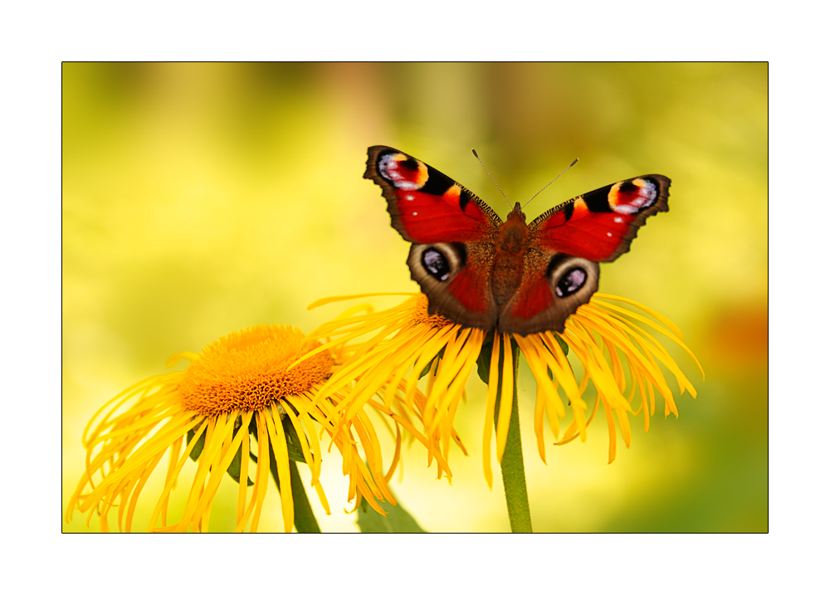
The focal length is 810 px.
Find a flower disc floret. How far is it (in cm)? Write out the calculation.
Location: (252, 371)
Edges: (179, 389), (325, 351)
Size in pixels = sqrt((325 - 179)^2 + (389 - 351)^2) = 151 px
Physical size: about 2.9 cm
Depth = focal length * physical size / size in pixels = 810 * 2.9 / 151 = 15.6 cm
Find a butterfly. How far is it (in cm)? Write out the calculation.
Location: (510, 248)
Edges: (393, 226), (627, 251)
Size in pixels = sqrt((627 - 393)^2 + (251 - 226)^2) = 235 px
Physical size: about 4.2 cm
Depth = focal length * physical size / size in pixels = 810 * 4.2 / 235 = 14.5 cm
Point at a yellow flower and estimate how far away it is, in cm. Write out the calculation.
Location: (544, 359)
Edges: (315, 336), (690, 382)
Size in pixels = sqrt((690 - 315)^2 + (382 - 336)^2) = 378 px
Physical size: about 7.0 cm
Depth = focal length * physical size / size in pixels = 810 * 7.0 / 378 = 15.0 cm
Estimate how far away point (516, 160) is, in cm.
23.0
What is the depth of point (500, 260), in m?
0.146
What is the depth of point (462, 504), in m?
0.212
